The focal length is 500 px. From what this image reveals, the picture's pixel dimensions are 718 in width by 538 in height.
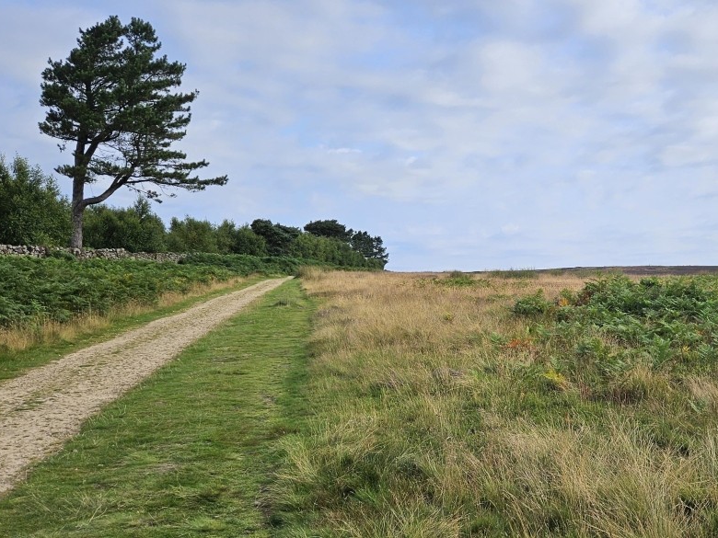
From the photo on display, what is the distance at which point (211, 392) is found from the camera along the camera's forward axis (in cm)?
758

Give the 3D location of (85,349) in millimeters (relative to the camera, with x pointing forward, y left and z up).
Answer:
(11348, 6228, -1825)

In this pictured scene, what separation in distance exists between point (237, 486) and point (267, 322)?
39.0ft

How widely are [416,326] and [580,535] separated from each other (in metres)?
8.04

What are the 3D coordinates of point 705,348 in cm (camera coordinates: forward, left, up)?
(713, -492, -113)

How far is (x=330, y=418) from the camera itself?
18.8 ft

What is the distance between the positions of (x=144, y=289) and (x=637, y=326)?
672 inches

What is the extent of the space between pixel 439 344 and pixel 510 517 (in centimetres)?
611

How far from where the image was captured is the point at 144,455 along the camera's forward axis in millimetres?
5050

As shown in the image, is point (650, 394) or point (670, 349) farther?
point (670, 349)

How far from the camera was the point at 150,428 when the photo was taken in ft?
19.5

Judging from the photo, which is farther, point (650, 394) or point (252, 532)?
point (650, 394)

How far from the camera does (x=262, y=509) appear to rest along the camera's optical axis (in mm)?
3884

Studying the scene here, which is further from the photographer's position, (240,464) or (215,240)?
(215,240)

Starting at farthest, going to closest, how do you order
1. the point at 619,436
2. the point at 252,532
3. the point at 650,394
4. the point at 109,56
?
the point at 109,56, the point at 650,394, the point at 619,436, the point at 252,532

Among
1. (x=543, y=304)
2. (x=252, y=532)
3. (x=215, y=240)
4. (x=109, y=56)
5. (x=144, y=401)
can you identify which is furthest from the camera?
(x=215, y=240)

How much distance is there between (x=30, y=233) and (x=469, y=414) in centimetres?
3841

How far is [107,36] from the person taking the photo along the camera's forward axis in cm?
3132

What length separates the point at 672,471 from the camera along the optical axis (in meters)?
3.65

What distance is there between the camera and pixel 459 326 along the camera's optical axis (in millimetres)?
10981

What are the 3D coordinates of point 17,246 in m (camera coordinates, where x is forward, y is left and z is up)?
(25.64, 17.58, 1.13)

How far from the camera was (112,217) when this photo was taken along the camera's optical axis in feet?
157

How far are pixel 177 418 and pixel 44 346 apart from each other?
275 inches
